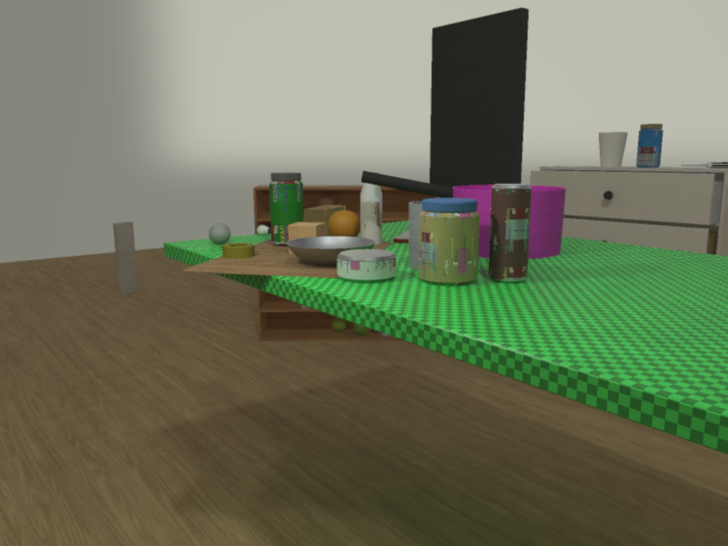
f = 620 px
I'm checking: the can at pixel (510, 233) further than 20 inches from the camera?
yes
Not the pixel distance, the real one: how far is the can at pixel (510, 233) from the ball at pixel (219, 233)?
approx. 23.8 inches
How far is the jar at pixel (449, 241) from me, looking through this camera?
approx. 32.1 inches
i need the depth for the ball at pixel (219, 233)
approx. 47.3 inches
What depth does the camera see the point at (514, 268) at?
approx. 33.1 inches
